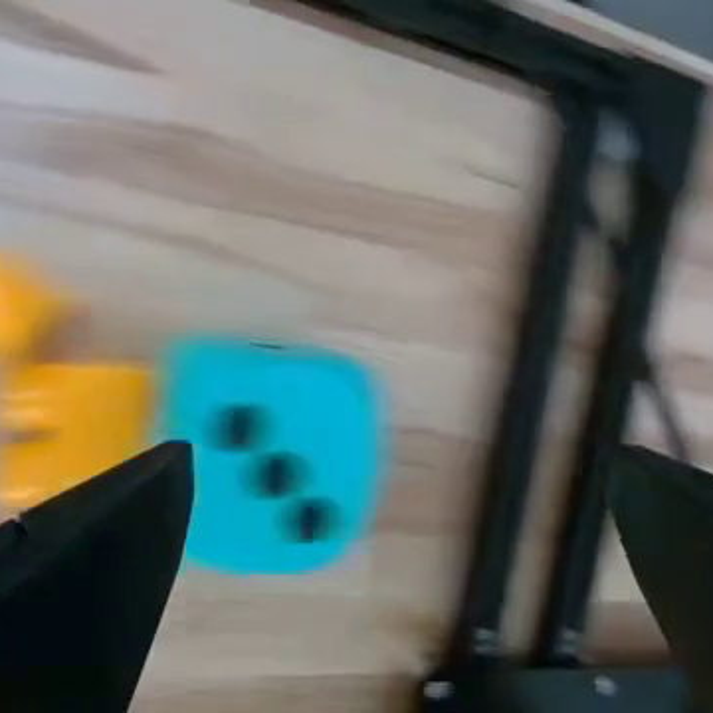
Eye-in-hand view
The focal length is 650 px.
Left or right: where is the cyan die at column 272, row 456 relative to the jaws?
left
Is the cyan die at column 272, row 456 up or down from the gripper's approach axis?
down
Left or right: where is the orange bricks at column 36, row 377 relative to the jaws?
left
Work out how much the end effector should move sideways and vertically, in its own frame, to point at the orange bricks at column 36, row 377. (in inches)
left: 5.0 inches; down: 1.5 inches
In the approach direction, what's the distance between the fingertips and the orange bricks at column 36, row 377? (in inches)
5.1 inches
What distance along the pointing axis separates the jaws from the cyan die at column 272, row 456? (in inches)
3.9 inches
